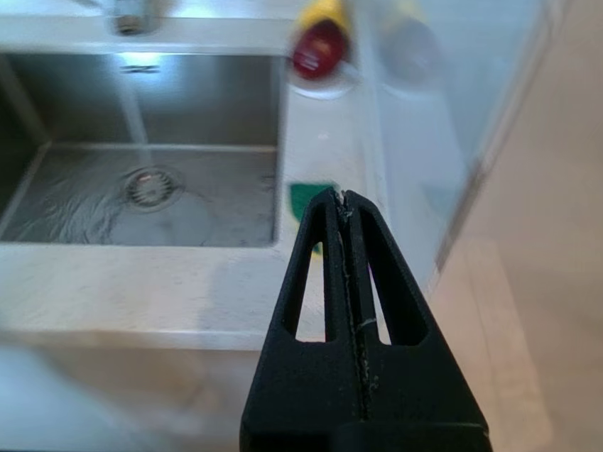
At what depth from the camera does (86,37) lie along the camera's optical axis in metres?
0.755

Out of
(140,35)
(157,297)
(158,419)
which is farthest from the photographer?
(140,35)

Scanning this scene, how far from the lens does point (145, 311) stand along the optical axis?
0.464 meters

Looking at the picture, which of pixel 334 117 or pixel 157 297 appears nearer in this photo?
pixel 157 297

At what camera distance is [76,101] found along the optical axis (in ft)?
2.704

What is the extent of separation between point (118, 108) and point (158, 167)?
0.416 feet

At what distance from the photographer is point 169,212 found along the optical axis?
2.646 feet

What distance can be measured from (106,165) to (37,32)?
0.247 metres

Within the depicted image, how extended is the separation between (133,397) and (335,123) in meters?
0.438

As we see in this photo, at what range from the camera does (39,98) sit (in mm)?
821

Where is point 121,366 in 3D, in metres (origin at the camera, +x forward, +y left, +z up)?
(0.492, 0.195, -0.152)

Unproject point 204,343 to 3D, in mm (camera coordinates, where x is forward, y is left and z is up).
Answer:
(455, 96, -117)

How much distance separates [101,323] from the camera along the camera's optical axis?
45.4 cm

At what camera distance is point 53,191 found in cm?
83.2

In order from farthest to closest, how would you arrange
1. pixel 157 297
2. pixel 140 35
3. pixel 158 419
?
1. pixel 140 35
2. pixel 158 419
3. pixel 157 297

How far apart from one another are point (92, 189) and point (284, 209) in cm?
46.5

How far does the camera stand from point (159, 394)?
0.542 m

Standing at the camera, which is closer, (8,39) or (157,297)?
(157,297)

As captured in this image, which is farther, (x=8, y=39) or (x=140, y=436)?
(x=8, y=39)

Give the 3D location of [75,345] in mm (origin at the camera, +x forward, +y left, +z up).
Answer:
(462, 230, -121)

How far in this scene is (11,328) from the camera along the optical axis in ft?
1.473

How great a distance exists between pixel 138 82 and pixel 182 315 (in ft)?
1.620

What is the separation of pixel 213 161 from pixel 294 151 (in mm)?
312
